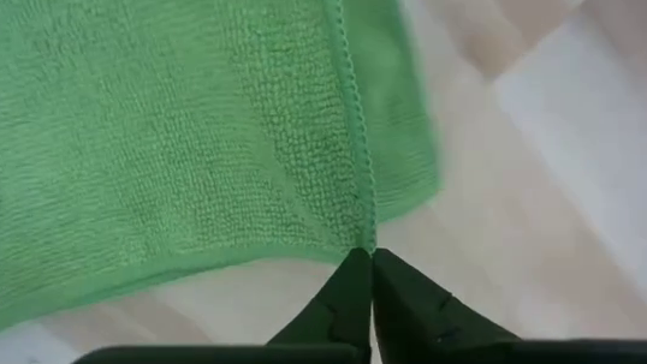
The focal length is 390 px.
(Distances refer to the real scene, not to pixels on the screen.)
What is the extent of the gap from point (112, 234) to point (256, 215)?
0.164ft

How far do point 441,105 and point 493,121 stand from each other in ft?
0.065

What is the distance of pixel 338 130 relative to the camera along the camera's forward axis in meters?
0.128

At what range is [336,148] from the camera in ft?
0.424

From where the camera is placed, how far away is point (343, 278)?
0.083 m

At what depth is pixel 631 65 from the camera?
0.134 m

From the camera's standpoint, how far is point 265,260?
0.144 metres

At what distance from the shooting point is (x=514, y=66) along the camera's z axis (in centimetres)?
13.2

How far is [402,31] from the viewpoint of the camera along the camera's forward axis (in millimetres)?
126

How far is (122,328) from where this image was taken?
0.147 metres

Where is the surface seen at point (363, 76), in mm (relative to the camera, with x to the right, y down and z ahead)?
(13, -34, 127)

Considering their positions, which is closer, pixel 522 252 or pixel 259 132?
pixel 259 132

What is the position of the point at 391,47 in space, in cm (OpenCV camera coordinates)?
(2.2, -4.3, 12.7)

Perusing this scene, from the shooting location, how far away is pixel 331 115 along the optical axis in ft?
0.416

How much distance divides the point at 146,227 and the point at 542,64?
0.482ft

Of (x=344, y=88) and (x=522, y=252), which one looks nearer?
(x=344, y=88)

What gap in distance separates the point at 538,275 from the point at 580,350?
13.4 cm

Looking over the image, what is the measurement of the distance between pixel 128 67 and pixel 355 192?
0.082m

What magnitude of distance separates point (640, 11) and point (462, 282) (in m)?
0.112

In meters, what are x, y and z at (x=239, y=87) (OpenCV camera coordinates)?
(-0.026, -0.030, 0.126)
